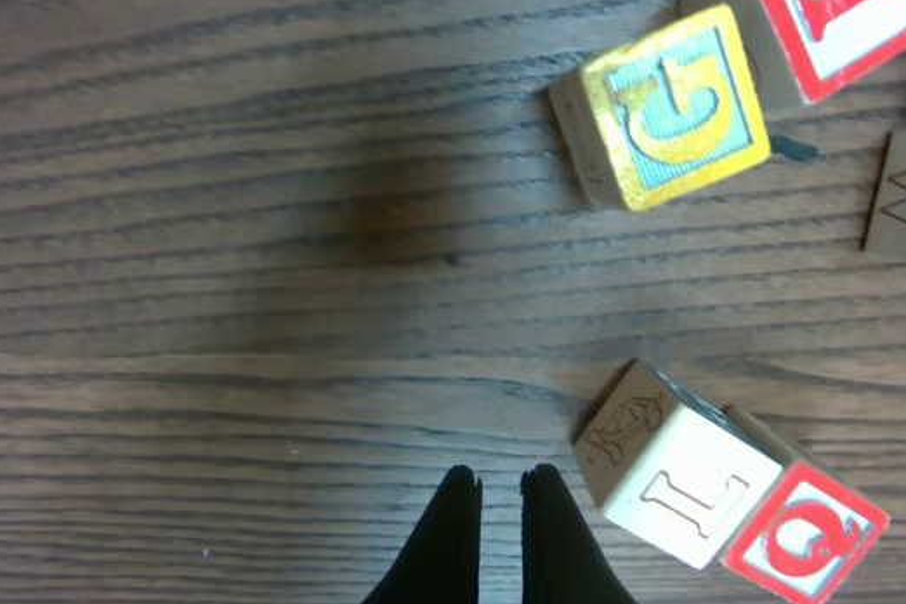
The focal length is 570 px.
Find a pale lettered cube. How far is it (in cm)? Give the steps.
Position in the image: (679, 474)
Endpoints: (596, 414), (741, 521)
Size in the image = √((741 - 596)² + (521 - 414)²) = 180 px
Actual size ≈ 4.0 cm
Depth = focal length · actual size / size in the image = 570 · 4.0 / 180 = 12.7 cm
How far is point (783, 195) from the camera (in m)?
0.14
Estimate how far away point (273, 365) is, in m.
0.14
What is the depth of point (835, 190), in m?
0.14
